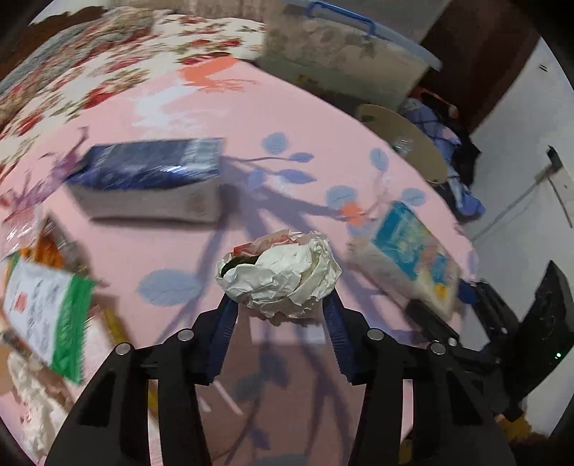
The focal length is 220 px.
How far is the spot at (139, 91) from me, looking through this camera? Tell me briefly. 0.246 m.
Do you have the crumpled white wad in sight? Yes.
Which is at less depth: the spot at (284, 176) or the spot at (424, 256)? Tell me briefly. Going with the spot at (424, 256).
Point to the pink sheet. Answer "n/a" if you can't see it. (251, 118)
